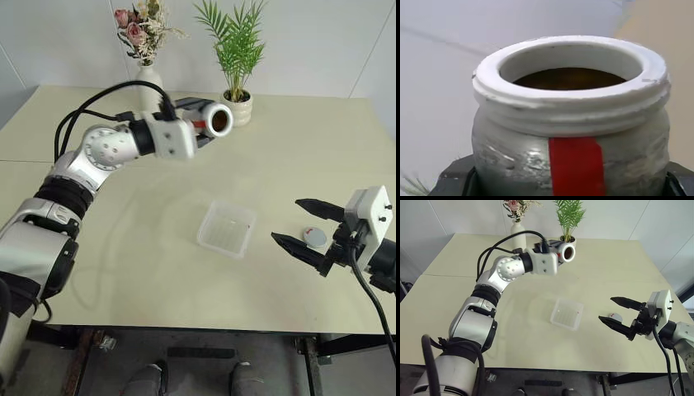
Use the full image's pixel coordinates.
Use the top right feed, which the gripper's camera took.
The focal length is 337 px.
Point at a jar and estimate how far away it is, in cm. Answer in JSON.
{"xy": [570, 180], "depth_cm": 6.3}
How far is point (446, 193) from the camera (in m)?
0.073
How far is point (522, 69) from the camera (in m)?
0.080
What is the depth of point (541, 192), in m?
0.066
